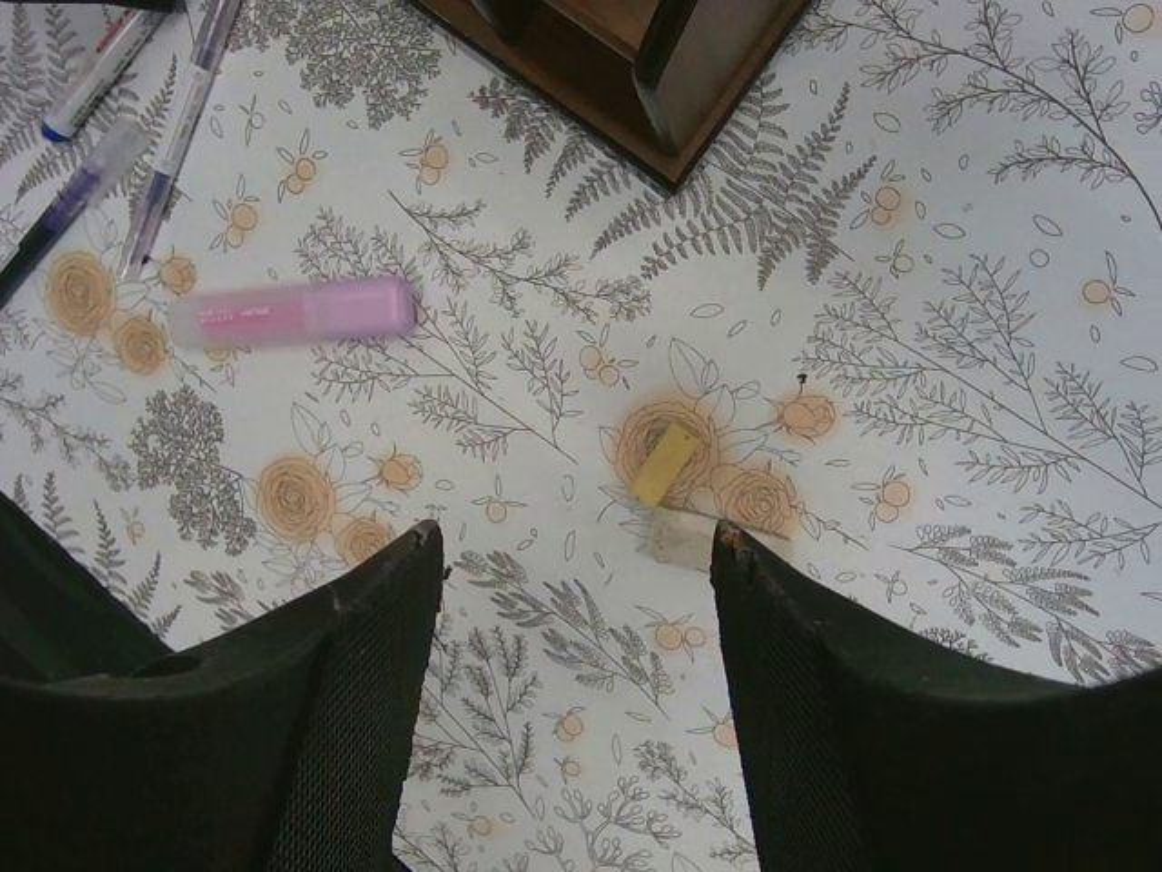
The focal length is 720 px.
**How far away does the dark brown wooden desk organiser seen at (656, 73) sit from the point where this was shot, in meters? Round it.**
0.19 meters

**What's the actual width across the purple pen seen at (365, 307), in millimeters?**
22 millimeters

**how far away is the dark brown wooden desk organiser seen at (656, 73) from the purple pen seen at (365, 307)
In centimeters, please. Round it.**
15 centimeters

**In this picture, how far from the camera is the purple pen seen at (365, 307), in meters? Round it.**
0.29 meters

